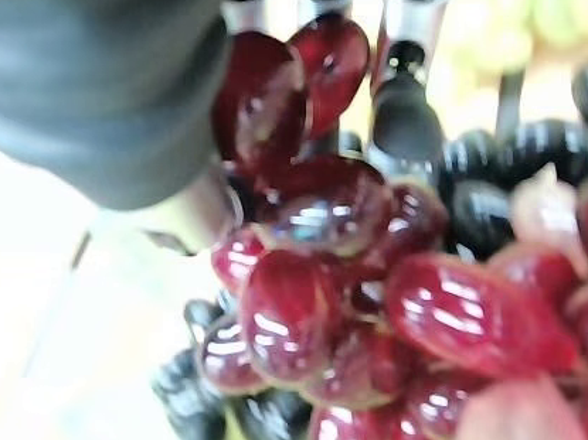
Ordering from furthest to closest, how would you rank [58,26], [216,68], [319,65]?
[319,65] > [216,68] > [58,26]

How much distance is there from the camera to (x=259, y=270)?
10.2 centimetres

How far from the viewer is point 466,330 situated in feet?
0.303

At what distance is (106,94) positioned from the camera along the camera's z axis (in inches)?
2.20

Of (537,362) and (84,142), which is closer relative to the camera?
(84,142)

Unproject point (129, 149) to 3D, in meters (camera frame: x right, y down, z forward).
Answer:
(-0.025, -0.011, 0.065)

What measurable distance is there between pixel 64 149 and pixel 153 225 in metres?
0.028

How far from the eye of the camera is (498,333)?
0.297ft

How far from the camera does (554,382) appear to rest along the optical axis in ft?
0.305

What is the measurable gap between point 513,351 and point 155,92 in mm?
80

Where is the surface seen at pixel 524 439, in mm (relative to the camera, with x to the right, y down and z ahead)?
(41, 40, 88)

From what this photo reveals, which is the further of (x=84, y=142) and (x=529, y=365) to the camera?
(x=529, y=365)

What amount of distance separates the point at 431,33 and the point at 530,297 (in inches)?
2.74

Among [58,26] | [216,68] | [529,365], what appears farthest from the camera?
[529,365]

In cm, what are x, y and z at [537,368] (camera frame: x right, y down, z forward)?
(4.6, 2.8, 9.2)

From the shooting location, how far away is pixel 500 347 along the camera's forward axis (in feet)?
0.297

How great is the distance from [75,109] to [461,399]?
93 mm

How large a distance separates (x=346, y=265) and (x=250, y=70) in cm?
5.0

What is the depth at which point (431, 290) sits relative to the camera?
0.096 m

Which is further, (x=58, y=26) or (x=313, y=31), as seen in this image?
(x=313, y=31)

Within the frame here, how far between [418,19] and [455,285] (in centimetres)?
6.7

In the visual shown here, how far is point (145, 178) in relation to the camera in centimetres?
7.3

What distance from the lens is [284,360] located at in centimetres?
9.8
